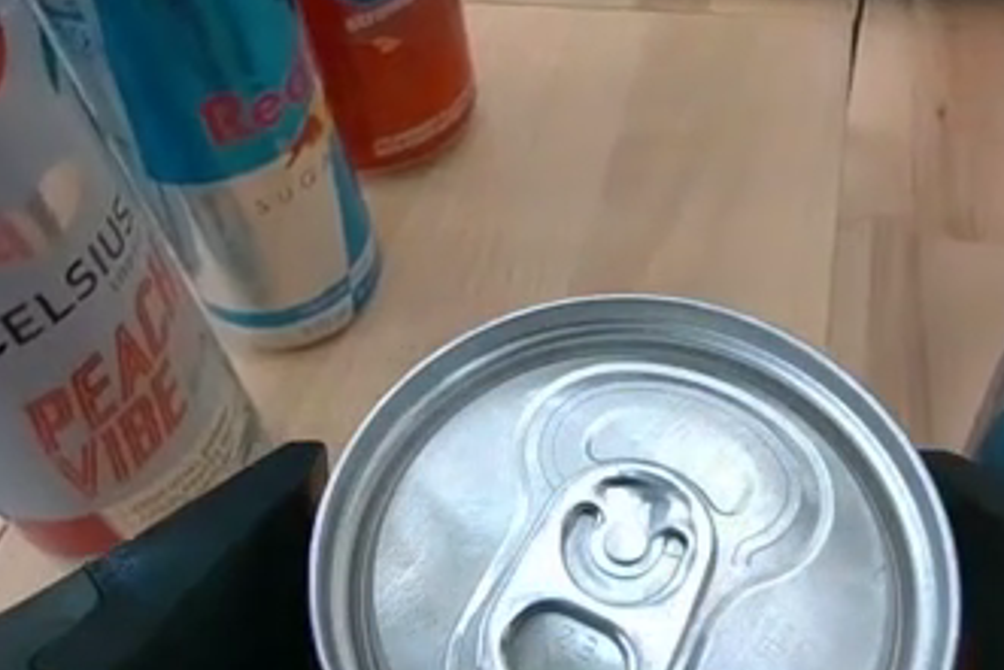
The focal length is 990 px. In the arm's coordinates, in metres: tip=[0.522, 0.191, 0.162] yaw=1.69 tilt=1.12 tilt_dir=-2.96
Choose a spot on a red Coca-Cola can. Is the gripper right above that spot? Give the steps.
Red Coca-Cola can: pixel (638, 571)
Where the gripper would land: (621, 489)
Offset right in the picture ≈ 0.001 m
Offset up in the picture ≈ -0.021 m
Picture right, in the arm's axes = (cos(yaw), sin(yaw)) = (cos(1.69), sin(1.69)) = (-0.119, 0.993)
Picture up, in the arm's axes = (-sin(yaw), cos(yaw)) = (-0.993, -0.119)
Move = offset right × picture right + offset up × picture up = 0.001 × (-0.119, 0.993) + (-0.021) × (-0.993, -0.119) = (0.021, 0.003) m
Goal = tip + move = (0.522, 0.191) + (0.021, 0.003) = (0.543, 0.194) m
Length of the move = √(0.021² + 0.003²) = 0.021 m
Lined up (within 0.02 m)? 0.021 ≥ 0.02, so no
